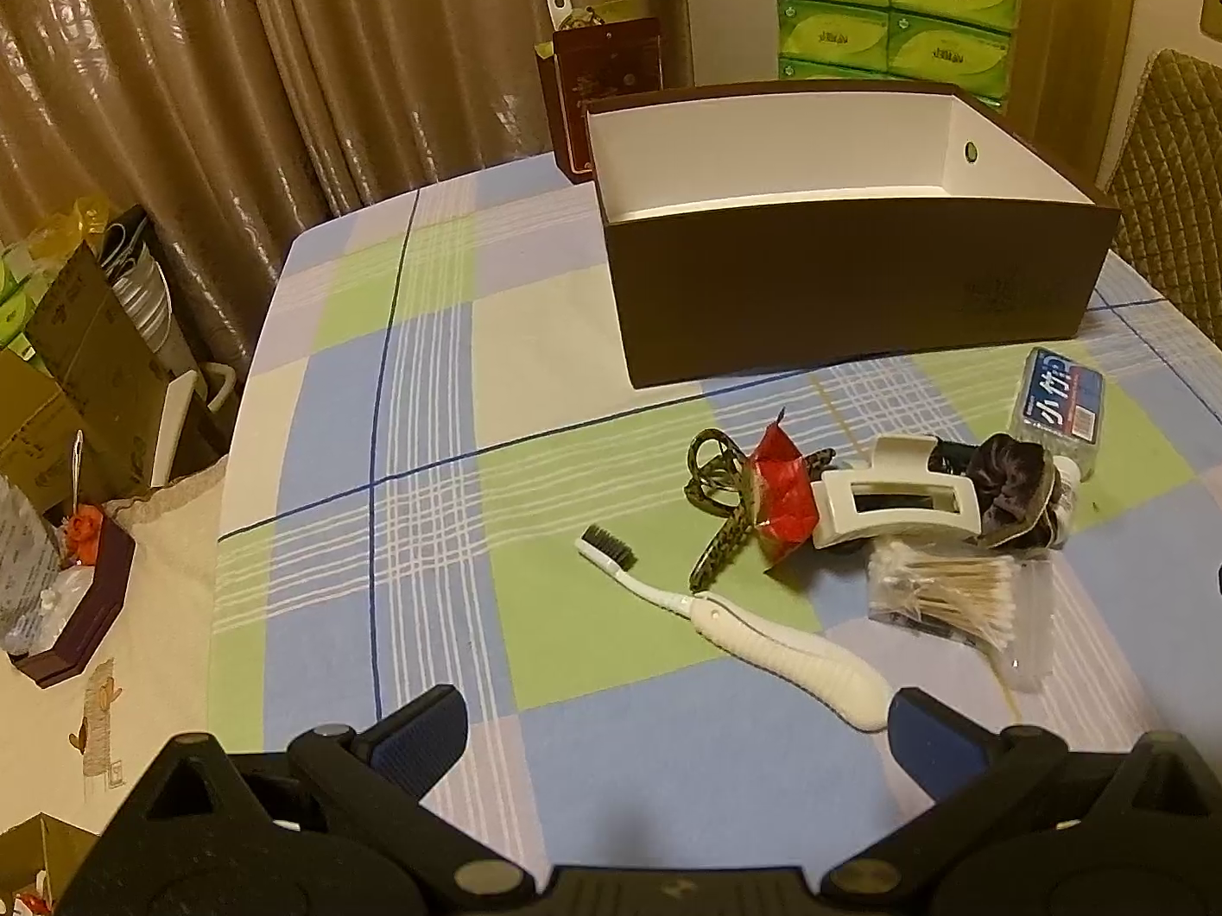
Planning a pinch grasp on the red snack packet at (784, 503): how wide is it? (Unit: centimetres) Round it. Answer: 3 centimetres
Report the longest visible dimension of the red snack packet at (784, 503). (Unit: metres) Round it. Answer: 0.05 metres
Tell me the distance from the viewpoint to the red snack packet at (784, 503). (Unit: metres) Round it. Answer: 0.29 metres
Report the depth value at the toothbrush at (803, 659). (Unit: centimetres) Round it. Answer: 28 centimetres
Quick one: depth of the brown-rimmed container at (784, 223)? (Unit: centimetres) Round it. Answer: 31 centimetres
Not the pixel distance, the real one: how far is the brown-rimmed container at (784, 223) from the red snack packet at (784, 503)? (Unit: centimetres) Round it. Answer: 16 centimetres
